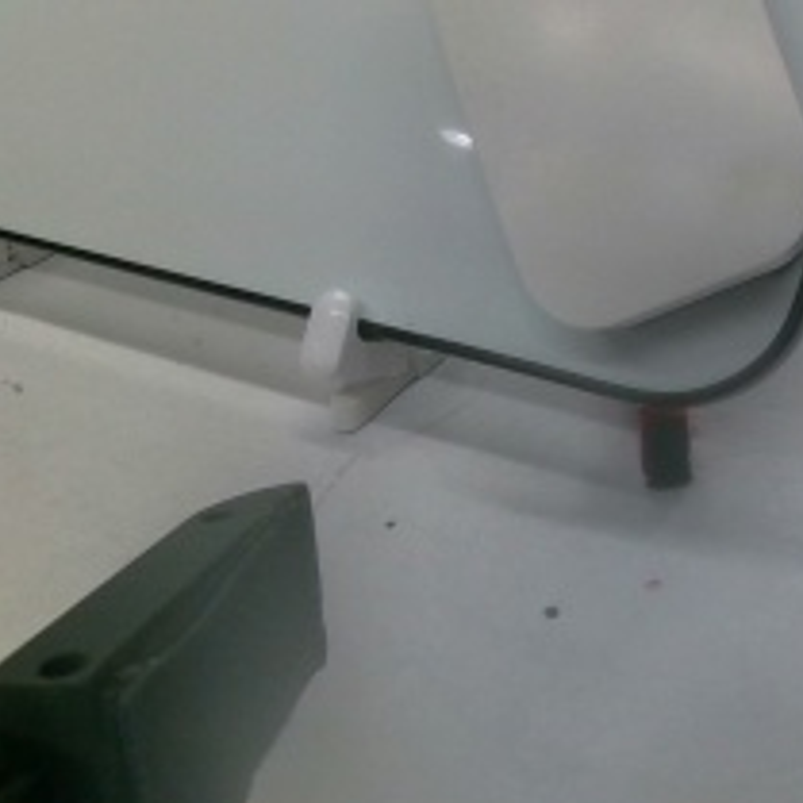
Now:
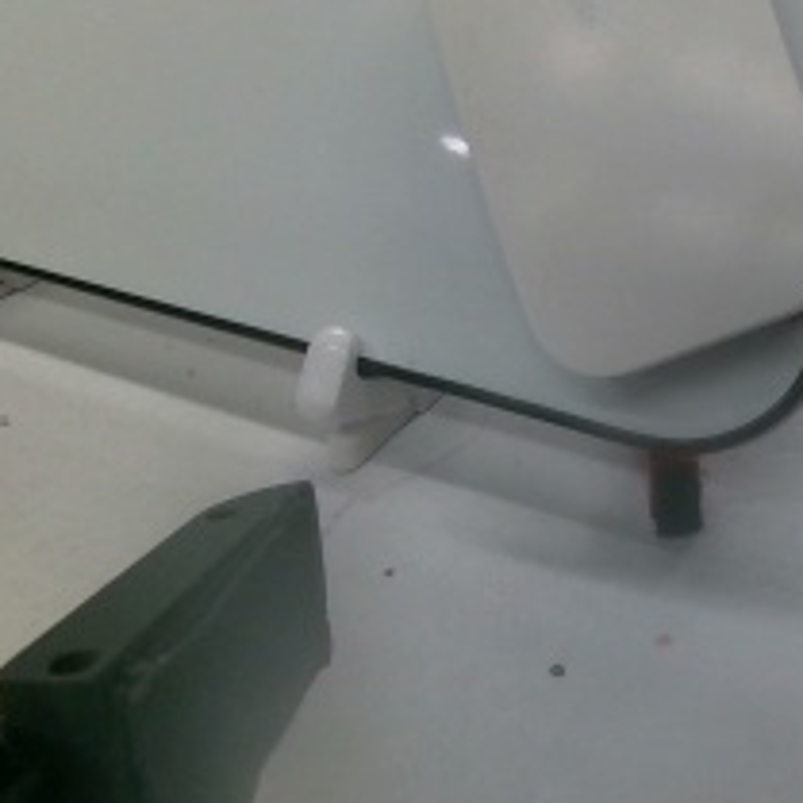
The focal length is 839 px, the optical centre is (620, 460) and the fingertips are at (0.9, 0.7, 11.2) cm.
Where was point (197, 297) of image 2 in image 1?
[203, 267]
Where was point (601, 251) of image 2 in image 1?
[590, 209]
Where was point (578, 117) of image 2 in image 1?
[568, 84]
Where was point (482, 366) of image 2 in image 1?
[478, 326]
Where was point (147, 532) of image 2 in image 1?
[159, 488]
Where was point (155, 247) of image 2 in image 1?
[163, 218]
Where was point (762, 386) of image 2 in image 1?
[746, 340]
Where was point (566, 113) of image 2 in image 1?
[557, 80]
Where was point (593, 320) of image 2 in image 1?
[584, 273]
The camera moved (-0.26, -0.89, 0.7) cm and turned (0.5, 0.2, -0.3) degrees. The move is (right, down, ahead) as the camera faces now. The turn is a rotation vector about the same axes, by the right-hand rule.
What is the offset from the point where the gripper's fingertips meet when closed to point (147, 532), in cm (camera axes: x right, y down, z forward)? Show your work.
Same point in image 1: (159, 488)
Lens distortion: small
With the camera's turn undone = (159, 488) rotated by (-0.5, -0.2, 0.3) degrees = (155, 493)
Shift in y = 493 − 532 = -39 px
Pixels from centre = 493 − 460 = 33 px
Depth = (focal length × move down − pixels from centre × move ahead) ÷ shift = (839 × (-0.89) − 33 × 0.7) ÷ (-39) = (-746.71 − 23.1) ÷ (-39) = -769.81 ÷ (-39) = 19.7 cm
Right of the camera = (x − centre x) × depth ÷ focal length = (147 − 620) × 19.7 ÷ 839 = -11.1 cm
Down from the camera = (y − centre y) × depth ÷ focal length = (532 − 460) × 19.7 ÷ 839 = 1.7 cm
From the fingertips = (right, down, depth) − fingertips = (-11.1, 1.7, 19.7) − (0.9, 0.7, 11.2) = (-12.0, 1.0, 8.5) cm
Between the fingers? no
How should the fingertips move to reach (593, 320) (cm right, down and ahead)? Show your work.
Same point in image 1: (584, 273)
Lens distortion: small
With the camera's turn undone = (584, 273) rotated by (-0.5, -0.2, 0.3) degrees = (582, 280)
Shift in y = 280 − 320 = -40 px
Pixels from centre = 280 − 460 = -180 px
Depth = (focal length × move down − pixels from centre × move ahead) ÷ shift = (839 × (-0.89) − (-180) × 0.7) ÷ (-40) = (-746.71 − (-126)) ÷ (-40) = -620.71 ÷ (-40) = 15.5 cm
Right of the camera = (x − centre x) × depth ÷ focal length = (593 − 620) × 15.5 ÷ 839 = -0.5 cm
Down from the camera = (y − centre y) × depth ÷ focal length = (320 − 460) × 15.5 ÷ 839 = -2.6 cm
From the fingertips = (right, down, depth) − fingertips = (-0.5, -2.6, 15.5) − (0.9, 0.7, 11.2) = (-1.4, -3.3, 4.3) cm
Between the fingers? no
